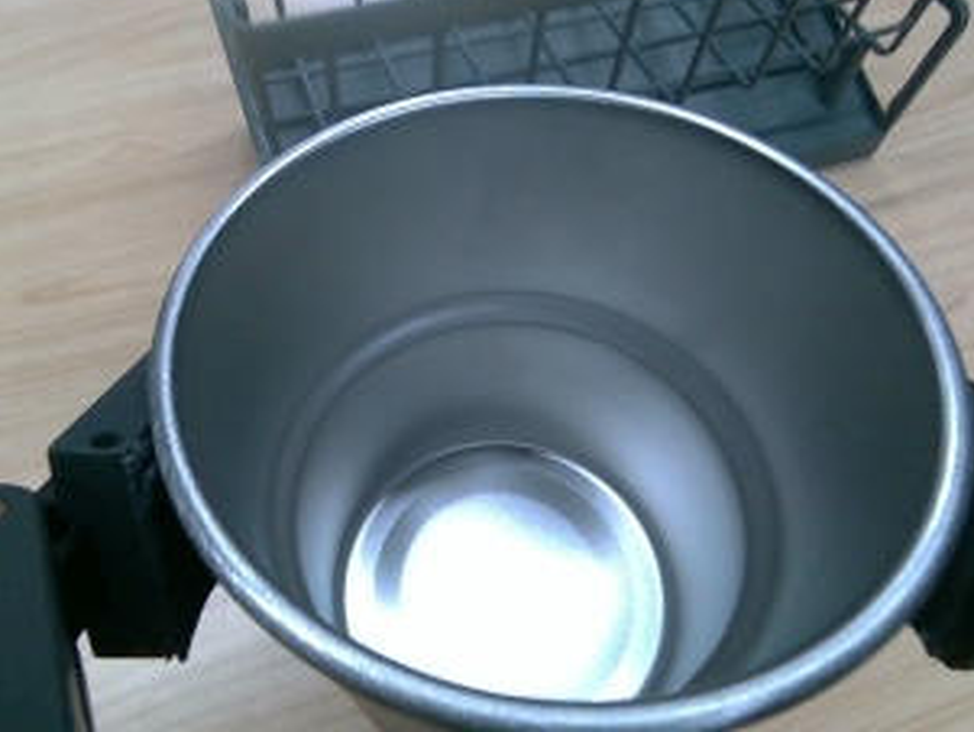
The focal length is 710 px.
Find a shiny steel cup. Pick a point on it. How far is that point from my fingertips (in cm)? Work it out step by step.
Where the fingertips would meet: pixel (512, 356), depth ~ 11.2 cm
Shiny steel cup: pixel (561, 406), depth ~ 13.0 cm
Forward = object depth - fingertip depth = 13.0 - 11.2 = 1.8 cm
Right of the fingertips ~ 1.1 cm
Down from the fingertips ~ 1.0 cm
Straight-line distance = sqrt(forward**2 + right**2 + down**2) = sqrt(1.8**2 + 1.1**2 + 1.0**2) = 2.3 cm
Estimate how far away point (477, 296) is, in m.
0.118
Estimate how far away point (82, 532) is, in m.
0.072
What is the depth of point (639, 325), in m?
0.114
